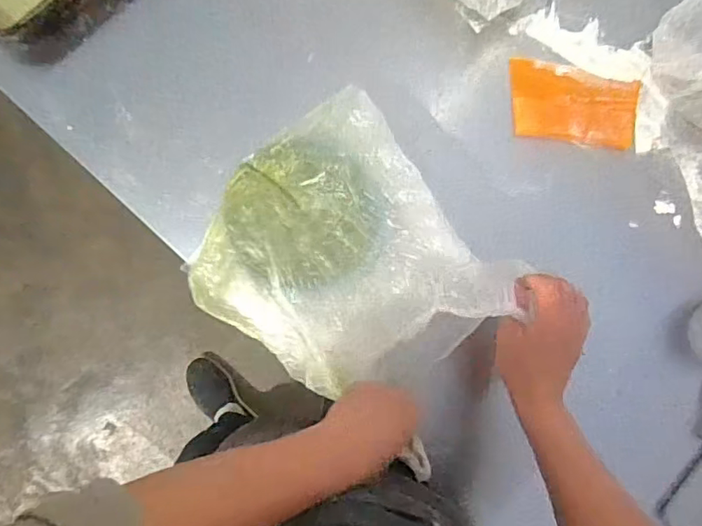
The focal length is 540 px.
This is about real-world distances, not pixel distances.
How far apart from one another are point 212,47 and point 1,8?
244 mm

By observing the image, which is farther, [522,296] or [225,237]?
[225,237]

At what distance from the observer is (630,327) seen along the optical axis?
0.72 metres

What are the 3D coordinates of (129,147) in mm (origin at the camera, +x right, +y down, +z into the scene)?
(-274, -145, 726)

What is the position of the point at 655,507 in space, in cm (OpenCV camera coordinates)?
(40.0, 32.2, 66.4)

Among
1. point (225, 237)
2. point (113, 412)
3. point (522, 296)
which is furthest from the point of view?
point (113, 412)

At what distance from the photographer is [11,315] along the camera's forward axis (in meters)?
1.54

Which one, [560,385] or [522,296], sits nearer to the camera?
[560,385]

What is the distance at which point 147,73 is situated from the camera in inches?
29.25

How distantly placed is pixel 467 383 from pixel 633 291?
0.27m

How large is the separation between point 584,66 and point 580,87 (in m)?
0.03

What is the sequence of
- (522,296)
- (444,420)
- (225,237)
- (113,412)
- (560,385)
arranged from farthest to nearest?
(113,412) > (444,420) > (225,237) > (522,296) > (560,385)

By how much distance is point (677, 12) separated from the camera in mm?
636

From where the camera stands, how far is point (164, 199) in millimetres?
720

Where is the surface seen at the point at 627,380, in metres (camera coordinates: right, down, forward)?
(0.384, 0.163, 0.711)

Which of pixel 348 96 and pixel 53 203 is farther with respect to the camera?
pixel 53 203

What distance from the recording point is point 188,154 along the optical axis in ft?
2.40

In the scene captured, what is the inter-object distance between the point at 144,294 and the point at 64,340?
0.811 feet

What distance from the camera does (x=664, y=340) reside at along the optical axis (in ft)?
2.32

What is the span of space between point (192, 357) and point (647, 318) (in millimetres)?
1148

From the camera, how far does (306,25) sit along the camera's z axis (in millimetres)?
764

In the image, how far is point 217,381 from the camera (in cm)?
143.7

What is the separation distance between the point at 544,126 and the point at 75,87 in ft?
2.01
